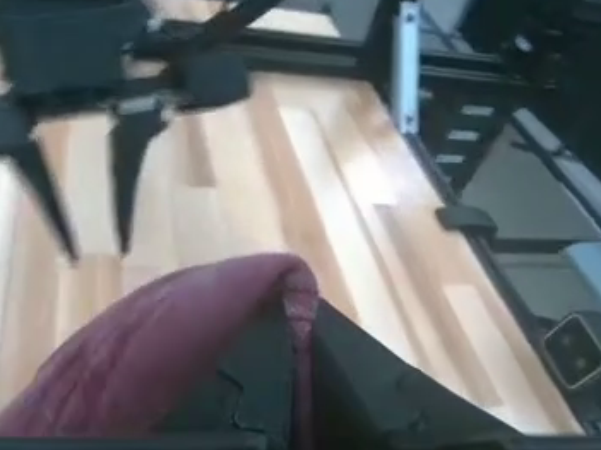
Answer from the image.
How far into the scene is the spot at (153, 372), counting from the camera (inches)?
3.7 in
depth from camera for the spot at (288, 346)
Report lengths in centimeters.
8.3 cm
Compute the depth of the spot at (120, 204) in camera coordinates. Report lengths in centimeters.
31.0 cm
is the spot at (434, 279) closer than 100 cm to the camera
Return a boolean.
true
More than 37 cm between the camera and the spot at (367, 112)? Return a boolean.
true
